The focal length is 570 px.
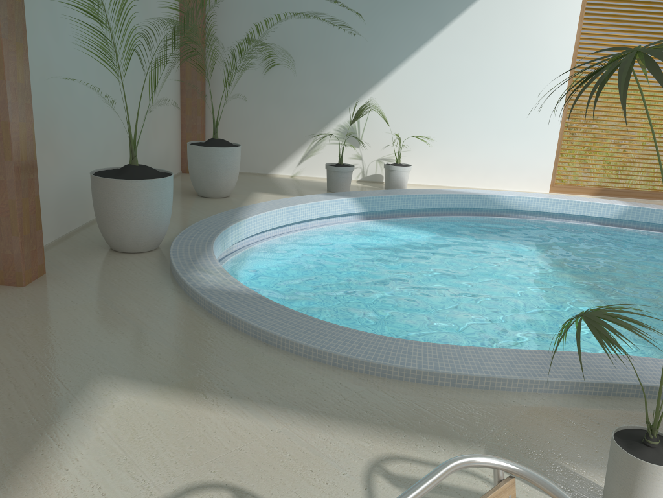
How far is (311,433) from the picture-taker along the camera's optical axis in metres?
2.53

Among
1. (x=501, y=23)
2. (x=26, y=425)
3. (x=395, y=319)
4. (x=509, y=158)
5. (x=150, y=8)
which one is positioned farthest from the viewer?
(x=509, y=158)

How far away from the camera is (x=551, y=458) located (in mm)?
2471

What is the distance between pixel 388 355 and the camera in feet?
10.3

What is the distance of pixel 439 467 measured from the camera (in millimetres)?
1202

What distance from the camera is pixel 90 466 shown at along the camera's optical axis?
223 centimetres

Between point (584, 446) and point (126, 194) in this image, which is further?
point (126, 194)

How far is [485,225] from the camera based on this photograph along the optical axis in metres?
7.77

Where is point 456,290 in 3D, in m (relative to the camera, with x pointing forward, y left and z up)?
(5.20, -1.14, -0.38)

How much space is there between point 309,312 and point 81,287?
167 centimetres

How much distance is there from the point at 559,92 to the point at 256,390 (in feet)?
24.6

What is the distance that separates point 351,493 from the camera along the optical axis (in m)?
2.17

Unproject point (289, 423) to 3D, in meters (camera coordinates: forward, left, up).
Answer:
(2.59, 0.19, -0.79)

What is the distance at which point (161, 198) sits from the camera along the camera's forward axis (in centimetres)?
471

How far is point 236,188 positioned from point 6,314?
456 cm

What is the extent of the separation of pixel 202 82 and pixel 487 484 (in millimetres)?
7456

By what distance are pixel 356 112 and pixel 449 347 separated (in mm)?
5513

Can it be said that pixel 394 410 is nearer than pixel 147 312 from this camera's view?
Yes

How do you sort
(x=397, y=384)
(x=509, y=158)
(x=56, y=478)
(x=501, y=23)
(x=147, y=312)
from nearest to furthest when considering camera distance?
1. (x=56, y=478)
2. (x=397, y=384)
3. (x=147, y=312)
4. (x=501, y=23)
5. (x=509, y=158)

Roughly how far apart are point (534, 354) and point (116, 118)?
16.0 ft

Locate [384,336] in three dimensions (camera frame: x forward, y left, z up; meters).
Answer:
(3.35, -0.31, -0.51)

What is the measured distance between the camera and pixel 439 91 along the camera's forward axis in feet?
28.3

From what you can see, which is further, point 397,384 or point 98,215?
point 98,215
